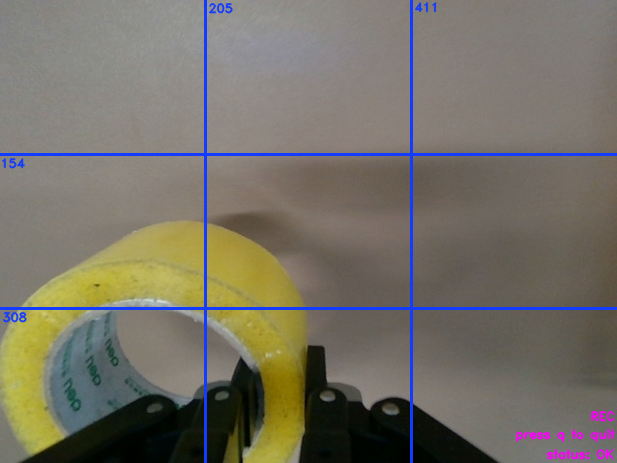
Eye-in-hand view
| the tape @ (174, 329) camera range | 10.2 inches. |
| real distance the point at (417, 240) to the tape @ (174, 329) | 6.9 inches. |
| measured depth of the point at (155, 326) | 10.2 inches. |
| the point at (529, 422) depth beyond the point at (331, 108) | 2.7 inches. |
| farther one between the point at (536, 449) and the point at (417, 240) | The point at (536, 449). |
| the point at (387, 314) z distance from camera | 9.8 inches. |
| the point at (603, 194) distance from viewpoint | 8.5 inches. |
